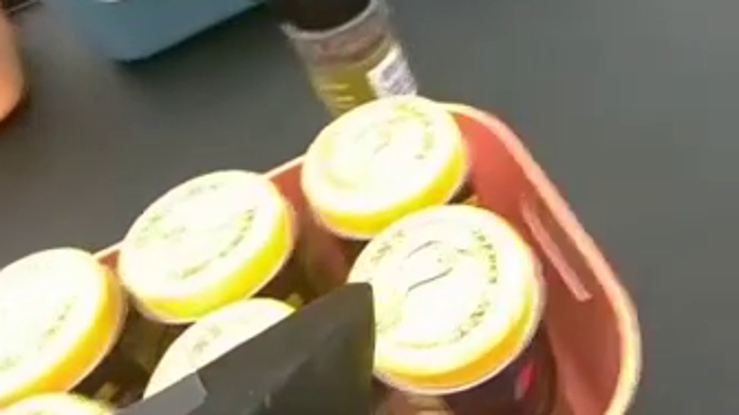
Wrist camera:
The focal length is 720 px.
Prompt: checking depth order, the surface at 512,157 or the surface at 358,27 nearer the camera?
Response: The surface at 512,157.

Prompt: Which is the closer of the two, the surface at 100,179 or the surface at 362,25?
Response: The surface at 362,25.

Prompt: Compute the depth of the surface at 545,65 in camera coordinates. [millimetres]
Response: 378 mm.

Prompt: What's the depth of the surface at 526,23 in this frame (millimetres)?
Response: 405 mm.

